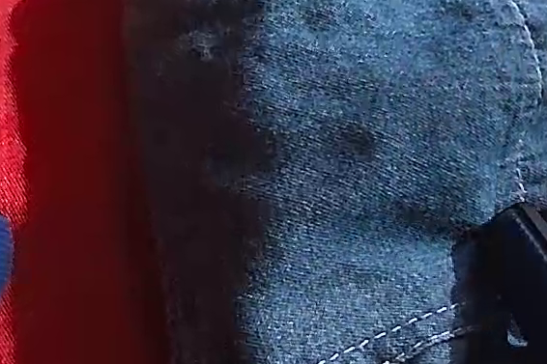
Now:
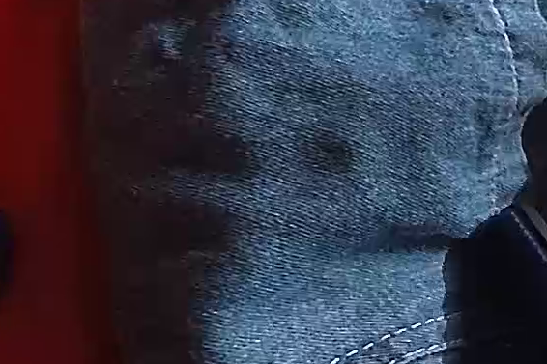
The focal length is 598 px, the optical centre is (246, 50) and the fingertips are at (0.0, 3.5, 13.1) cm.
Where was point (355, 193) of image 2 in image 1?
[377, 181]
